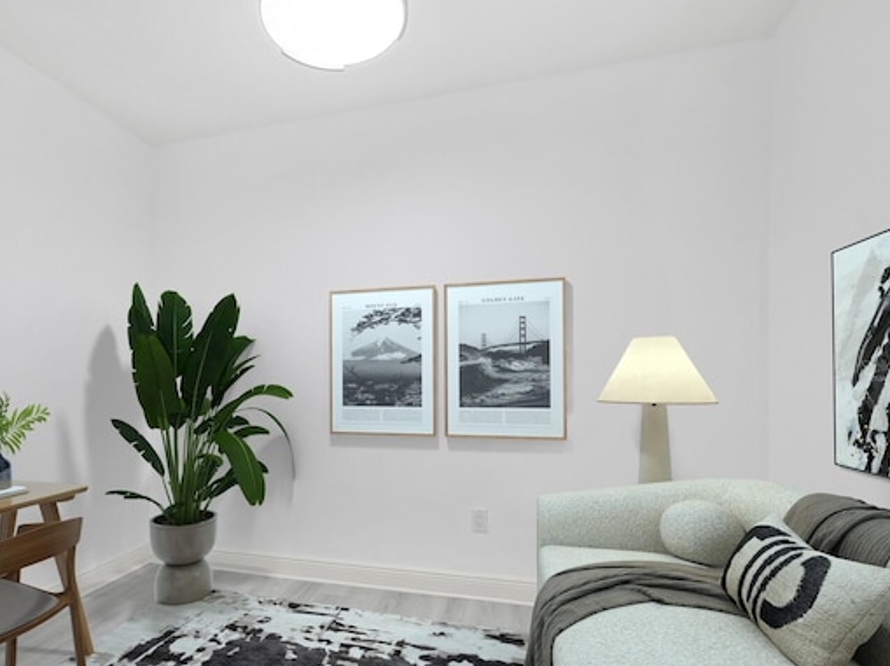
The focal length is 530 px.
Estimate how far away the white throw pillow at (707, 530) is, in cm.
178.0
